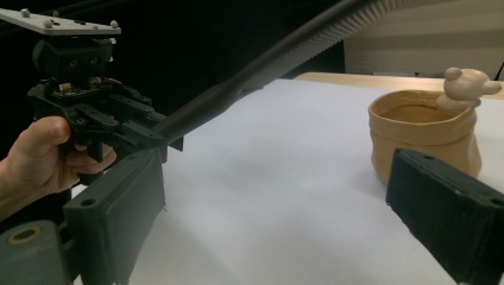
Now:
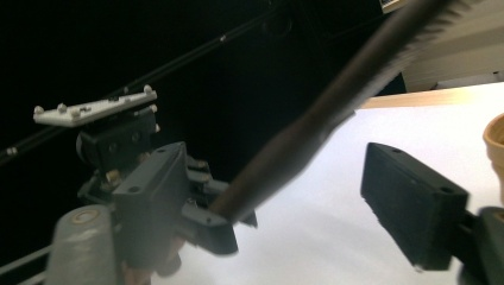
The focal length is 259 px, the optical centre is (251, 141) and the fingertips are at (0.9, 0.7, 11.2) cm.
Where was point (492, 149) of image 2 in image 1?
[373, 118]
